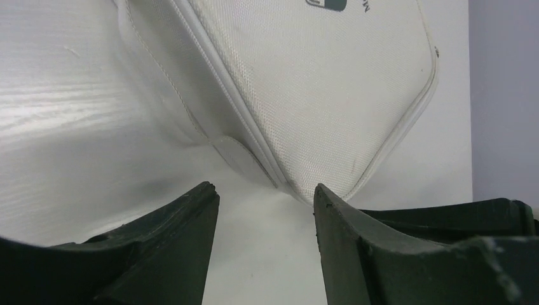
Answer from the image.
is it lined up with the bag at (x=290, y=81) within 1.4 centimetres or not
Write 1 for yes and 0 for no. -> 0
Tell me how far into the scene the bag sits, measured from the camera. In cm, please. Roughly is fine. Number only. -> 17
